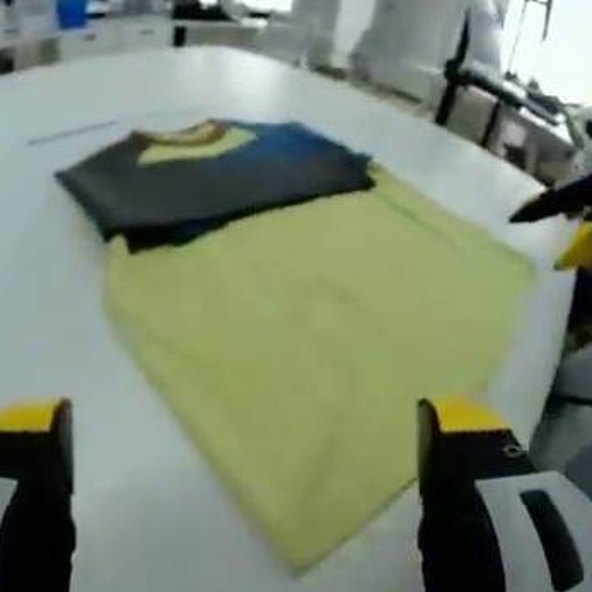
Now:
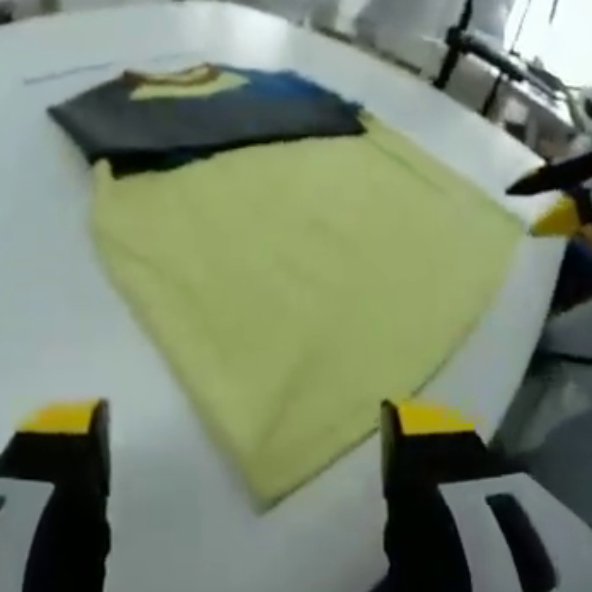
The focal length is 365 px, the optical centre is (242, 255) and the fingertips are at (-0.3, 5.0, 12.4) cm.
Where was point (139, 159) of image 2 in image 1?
[154, 233]
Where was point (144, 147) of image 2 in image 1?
[158, 220]
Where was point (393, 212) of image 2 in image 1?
[405, 273]
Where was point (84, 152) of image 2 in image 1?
[98, 227]
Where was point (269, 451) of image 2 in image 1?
[299, 520]
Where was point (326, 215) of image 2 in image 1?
[341, 284]
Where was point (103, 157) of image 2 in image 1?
[118, 233]
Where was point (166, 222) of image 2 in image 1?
[183, 299]
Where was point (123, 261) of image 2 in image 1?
[144, 342]
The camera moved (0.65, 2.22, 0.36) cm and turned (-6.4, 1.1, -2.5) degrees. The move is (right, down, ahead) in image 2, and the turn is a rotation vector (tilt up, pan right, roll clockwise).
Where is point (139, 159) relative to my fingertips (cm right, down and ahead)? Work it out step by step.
In image 1: (154, 233)
Lens distortion: too large to triangulate
Depth by eye ≈ 26.9 cm
Right of the camera ≈ -8.1 cm
Down from the camera ≈ -7.5 cm
From the fingertips = (right, down, depth) − fingertips = (-8.1, -7.5, 26.9) − (-0.3, 5.0, 12.4) = (-7.8, -12.5, 14.5) cm
Between the fingers? no
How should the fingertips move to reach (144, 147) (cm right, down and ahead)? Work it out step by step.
In image 1: (158, 220)
Lens distortion: too large to triangulate
Depth by eye ≈ 26.5 cm
Right of the camera ≈ -7.6 cm
Down from the camera ≈ -8.3 cm
From the fingertips = (right, down, depth) − fingertips = (-7.6, -8.3, 26.5) − (-0.3, 5.0, 12.4) = (-7.3, -13.3, 14.1) cm
Between the fingers? no
